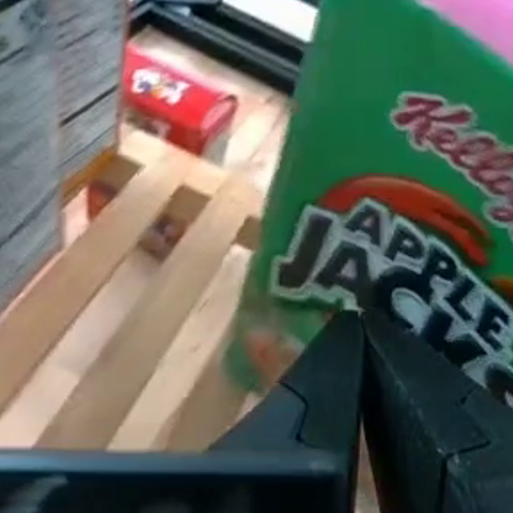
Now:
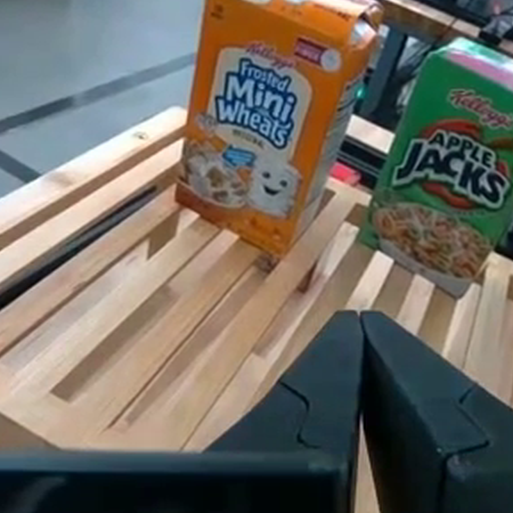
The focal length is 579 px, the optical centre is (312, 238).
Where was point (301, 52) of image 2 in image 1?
out of view
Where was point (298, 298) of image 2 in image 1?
out of view
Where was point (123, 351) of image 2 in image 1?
out of view
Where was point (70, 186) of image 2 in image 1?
out of view
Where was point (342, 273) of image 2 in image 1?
[103, 379]
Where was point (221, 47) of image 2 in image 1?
out of view
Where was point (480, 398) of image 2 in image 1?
on the gripper
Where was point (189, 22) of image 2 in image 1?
out of view
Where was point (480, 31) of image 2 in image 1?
out of view
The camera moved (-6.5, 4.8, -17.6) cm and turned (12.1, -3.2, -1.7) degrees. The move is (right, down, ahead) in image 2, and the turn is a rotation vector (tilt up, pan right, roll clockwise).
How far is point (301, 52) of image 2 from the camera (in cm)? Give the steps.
Same point in image 1: out of view, so can't triangulate
Estimated depth ≈ 25.8 cm
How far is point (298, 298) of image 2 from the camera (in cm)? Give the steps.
Same point in image 1: out of view, so can't triangulate
Estimated depth ≈ 29.7 cm
